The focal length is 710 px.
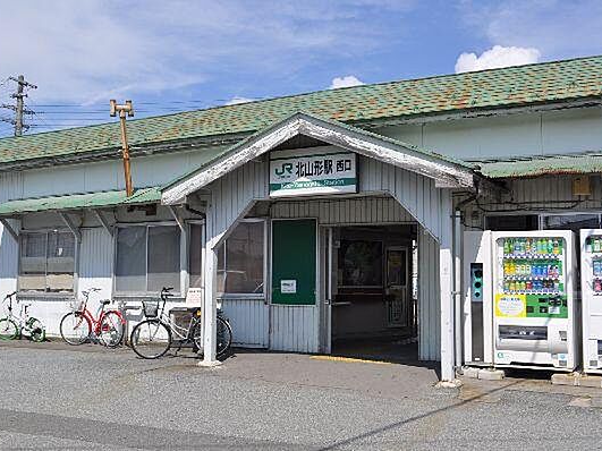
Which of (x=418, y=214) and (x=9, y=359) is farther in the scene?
(x=9, y=359)

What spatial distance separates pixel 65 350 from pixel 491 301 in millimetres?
8645

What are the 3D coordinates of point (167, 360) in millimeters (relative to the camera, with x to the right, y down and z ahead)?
(-2348, 2378, 12545)

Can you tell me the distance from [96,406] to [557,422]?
5.44m

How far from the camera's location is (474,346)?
34.8 feet

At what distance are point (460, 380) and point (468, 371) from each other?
0.94 feet

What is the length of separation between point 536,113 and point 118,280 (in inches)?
360

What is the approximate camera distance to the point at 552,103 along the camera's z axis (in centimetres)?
1096

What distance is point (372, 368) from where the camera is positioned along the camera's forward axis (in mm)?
11384

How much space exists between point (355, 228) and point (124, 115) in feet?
18.5

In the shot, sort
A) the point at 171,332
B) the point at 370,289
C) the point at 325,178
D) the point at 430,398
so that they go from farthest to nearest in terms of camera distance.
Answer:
the point at 370,289 > the point at 171,332 > the point at 325,178 > the point at 430,398

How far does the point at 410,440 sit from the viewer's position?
7064 millimetres

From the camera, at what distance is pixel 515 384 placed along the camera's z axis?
9851mm

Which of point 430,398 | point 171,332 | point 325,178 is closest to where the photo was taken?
point 430,398

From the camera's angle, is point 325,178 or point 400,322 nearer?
point 325,178

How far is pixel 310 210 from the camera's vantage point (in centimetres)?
1355

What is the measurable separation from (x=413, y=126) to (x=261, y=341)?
16.3ft

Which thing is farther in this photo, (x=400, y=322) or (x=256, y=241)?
(x=400, y=322)

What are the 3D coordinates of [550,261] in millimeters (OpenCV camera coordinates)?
(3554, 509, 10152)

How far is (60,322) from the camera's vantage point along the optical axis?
15.9 m

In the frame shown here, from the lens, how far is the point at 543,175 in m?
9.97

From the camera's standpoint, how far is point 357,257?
16.6 metres

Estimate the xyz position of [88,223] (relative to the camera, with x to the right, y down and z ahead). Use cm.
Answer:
(-472, -4, 1593)
